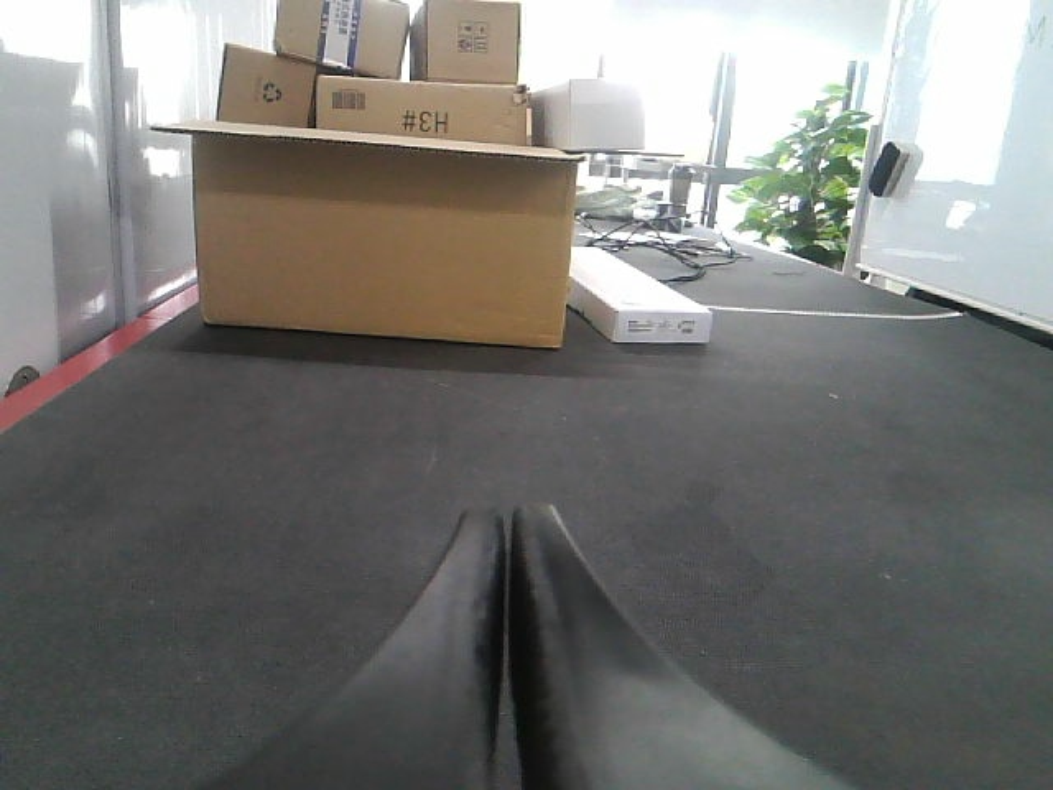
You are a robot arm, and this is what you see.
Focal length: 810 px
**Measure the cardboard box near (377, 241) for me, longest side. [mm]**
437

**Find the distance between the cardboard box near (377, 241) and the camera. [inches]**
37.6

